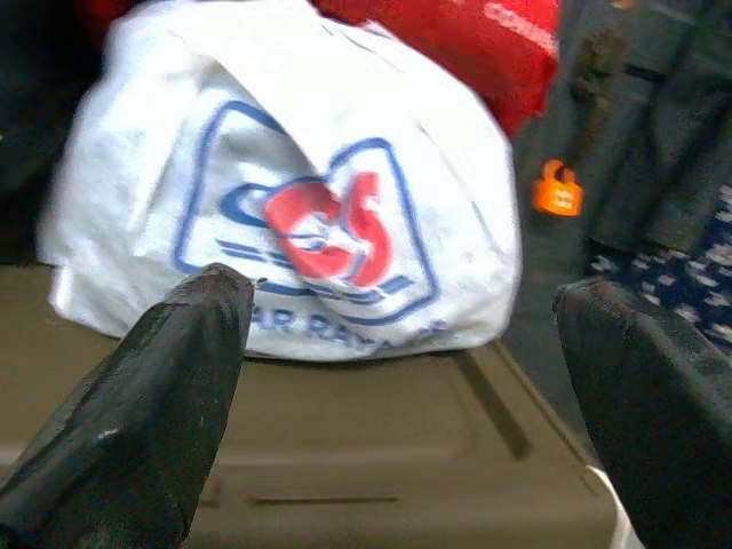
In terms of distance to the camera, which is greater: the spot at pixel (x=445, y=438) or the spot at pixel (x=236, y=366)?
The spot at pixel (x=445, y=438), I'd say.
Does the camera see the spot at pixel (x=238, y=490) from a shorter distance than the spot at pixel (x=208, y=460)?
nope
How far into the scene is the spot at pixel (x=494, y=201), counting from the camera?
Close to 29.9 centimeters.
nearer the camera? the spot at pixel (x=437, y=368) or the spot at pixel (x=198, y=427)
The spot at pixel (x=198, y=427) is nearer the lens.
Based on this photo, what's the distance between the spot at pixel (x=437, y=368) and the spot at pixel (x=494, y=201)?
Somewhere around 12.1 centimeters.
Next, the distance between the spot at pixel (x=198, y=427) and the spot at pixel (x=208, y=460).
I get 1.0 centimeters.
